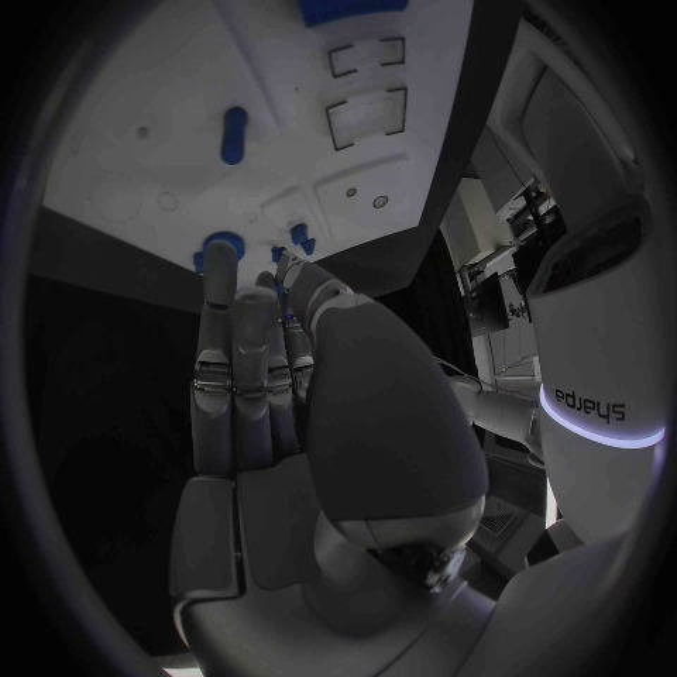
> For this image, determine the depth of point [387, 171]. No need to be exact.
approx. 19 cm
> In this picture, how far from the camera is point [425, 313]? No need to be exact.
approx. 133 cm
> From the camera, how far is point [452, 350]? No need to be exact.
approx. 129 cm
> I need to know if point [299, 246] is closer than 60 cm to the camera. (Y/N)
Y
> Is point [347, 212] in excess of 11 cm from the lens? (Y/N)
Y
